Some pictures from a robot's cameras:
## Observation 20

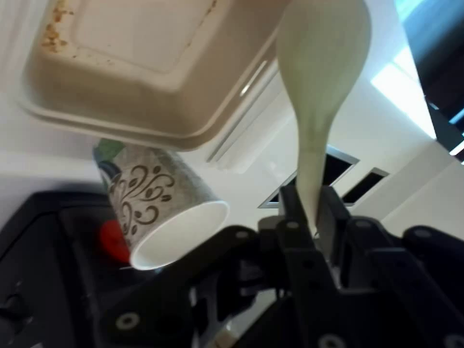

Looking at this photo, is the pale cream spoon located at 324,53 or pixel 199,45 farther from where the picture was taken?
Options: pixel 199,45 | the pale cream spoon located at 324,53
pixel 199,45
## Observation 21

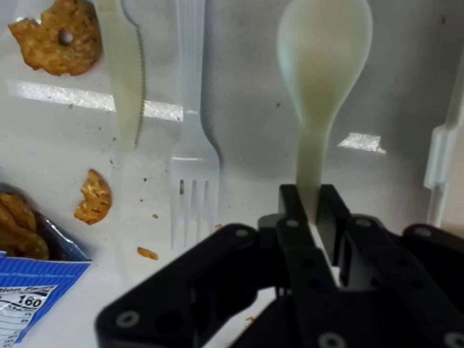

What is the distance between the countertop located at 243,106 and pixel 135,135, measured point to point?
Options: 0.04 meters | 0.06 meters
0.06 meters
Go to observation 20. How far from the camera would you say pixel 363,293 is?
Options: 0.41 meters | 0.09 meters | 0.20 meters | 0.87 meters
0.09 meters
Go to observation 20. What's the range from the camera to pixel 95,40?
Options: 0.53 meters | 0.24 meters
0.24 meters
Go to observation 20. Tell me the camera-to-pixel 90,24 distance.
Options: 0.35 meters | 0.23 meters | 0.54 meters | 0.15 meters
0.23 meters
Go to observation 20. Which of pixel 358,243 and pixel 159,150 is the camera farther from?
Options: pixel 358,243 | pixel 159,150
pixel 159,150
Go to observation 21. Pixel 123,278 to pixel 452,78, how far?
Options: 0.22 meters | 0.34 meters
0.22 meters
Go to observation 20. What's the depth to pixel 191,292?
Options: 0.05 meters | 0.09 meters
0.09 meters
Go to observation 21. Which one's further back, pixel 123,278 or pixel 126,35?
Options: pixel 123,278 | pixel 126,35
pixel 123,278
